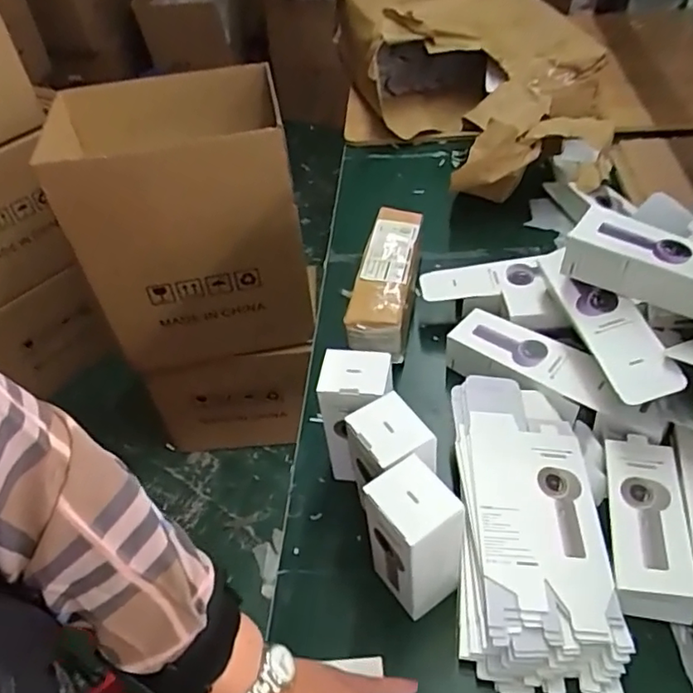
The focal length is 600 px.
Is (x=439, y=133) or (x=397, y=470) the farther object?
(x=439, y=133)

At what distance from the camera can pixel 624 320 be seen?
2.169 ft

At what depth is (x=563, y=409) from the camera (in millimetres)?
703

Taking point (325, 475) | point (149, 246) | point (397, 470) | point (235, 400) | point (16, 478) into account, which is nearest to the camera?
point (16, 478)

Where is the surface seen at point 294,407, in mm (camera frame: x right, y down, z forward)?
(-131, 154, 1516)

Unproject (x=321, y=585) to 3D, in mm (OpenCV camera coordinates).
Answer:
(-27, 252, 631)

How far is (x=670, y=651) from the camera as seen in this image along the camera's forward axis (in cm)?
55.7

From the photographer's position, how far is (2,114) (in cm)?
134.8

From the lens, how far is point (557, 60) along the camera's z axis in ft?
3.533

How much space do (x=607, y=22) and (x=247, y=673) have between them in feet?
5.904

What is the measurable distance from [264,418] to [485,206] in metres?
0.792

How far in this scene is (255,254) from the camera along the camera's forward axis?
3.857ft

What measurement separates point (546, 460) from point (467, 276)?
0.312m

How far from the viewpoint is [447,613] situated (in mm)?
593

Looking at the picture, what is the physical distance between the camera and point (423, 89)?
139.4cm

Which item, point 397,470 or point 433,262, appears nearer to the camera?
point 397,470

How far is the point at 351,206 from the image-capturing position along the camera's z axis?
1.273 metres

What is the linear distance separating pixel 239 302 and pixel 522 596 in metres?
0.857

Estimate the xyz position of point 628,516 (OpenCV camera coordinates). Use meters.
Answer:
(0.277, 0.167, 0.589)

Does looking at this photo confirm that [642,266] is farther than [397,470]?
Yes

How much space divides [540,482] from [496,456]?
5.0 centimetres

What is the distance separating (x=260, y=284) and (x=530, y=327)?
0.610 m

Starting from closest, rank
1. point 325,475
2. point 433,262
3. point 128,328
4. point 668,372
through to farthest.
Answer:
point 668,372 < point 325,475 < point 433,262 < point 128,328
